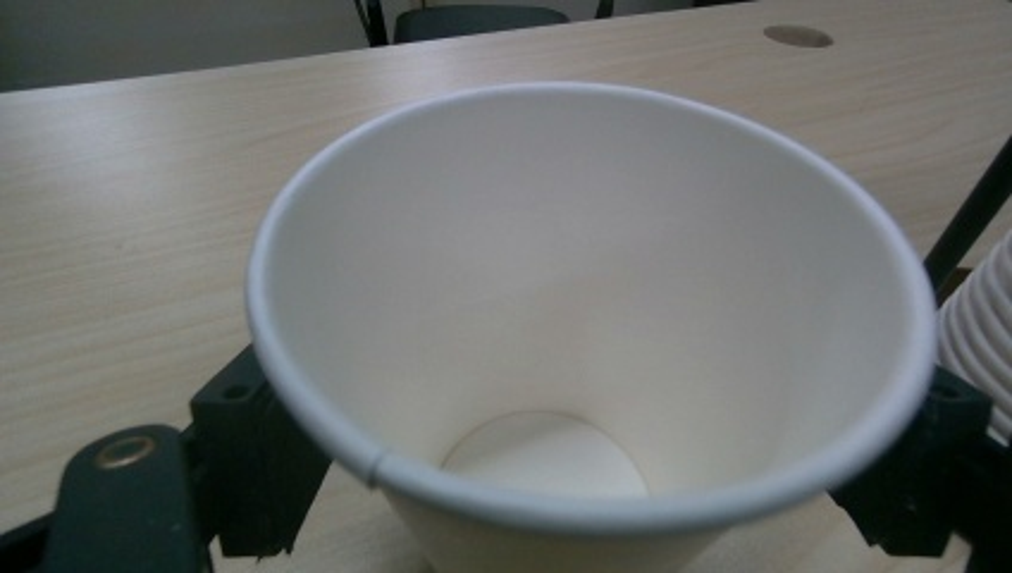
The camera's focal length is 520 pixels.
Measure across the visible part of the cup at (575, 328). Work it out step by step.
True size ≈ 7.2 cm
Edges: (251, 328), (934, 328)
Size in the image = 934 - 251 = 683 px
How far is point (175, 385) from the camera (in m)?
0.152
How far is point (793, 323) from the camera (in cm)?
7.6
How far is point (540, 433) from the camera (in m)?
0.128
